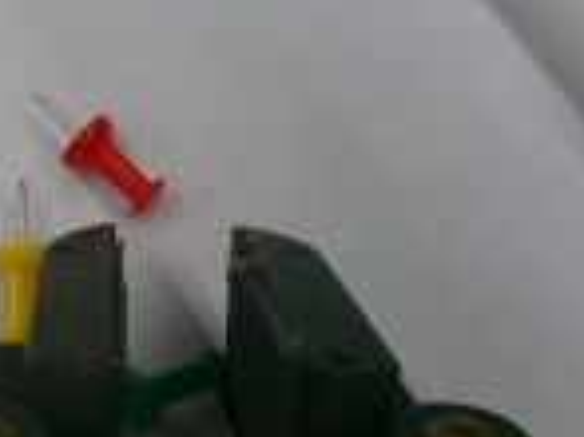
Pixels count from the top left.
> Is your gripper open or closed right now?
My gripper is open, with a clear gap between its two fingers.
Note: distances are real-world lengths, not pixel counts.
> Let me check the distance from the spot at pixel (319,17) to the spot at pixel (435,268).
0.041 metres
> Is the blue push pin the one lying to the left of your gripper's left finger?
No, the push pin to the left of that finger is yellow, not blue.
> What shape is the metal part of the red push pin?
Thin, straight and pointed
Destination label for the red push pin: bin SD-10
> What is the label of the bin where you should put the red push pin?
The red push pin should go in the bin labeled SD-10.
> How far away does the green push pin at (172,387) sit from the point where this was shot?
0.100 metres
